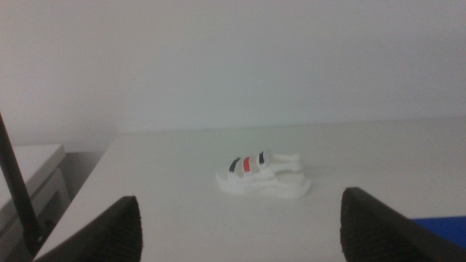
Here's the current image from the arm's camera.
* **end effector tip to the shoe at (262, 175) distance:** 325 millimetres
